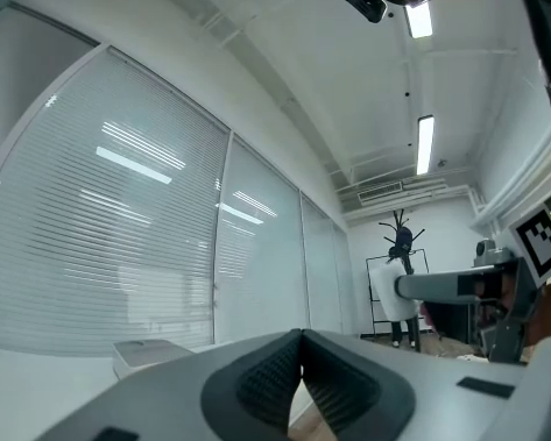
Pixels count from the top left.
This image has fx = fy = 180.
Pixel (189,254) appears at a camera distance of 0.83 meters.
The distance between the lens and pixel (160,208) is 0.78 meters.
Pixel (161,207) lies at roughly 0.78 meters from the camera.
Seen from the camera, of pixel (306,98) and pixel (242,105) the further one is pixel (306,98).
